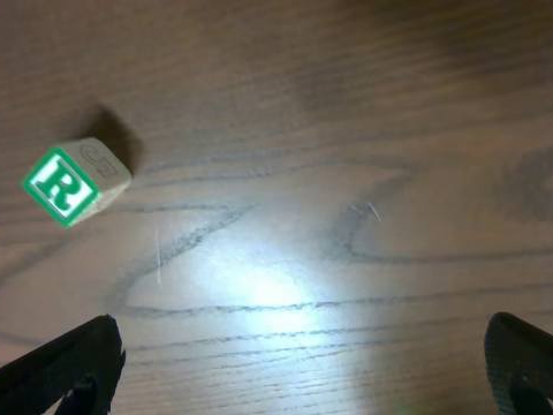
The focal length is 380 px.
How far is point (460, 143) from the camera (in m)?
0.181
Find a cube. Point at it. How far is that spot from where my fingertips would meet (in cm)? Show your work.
Where the fingertips would meet: pixel (296, 343), depth ≈ 9.5 cm
Cube: pixel (78, 178), depth ≈ 17.1 cm
Ahead = object depth - fingertip depth = 17.1 - 9.5 = 7.6 cm
Right of the fingertips ≈ -10.0 cm
Down from the fingertips ≈ -4.8 cm
Distance = √(ahead² + right² + down²) = √(7.6² + (-10.0)² + (-4.8)²) = 13.4 cm
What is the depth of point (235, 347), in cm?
22.6
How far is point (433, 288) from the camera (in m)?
0.204
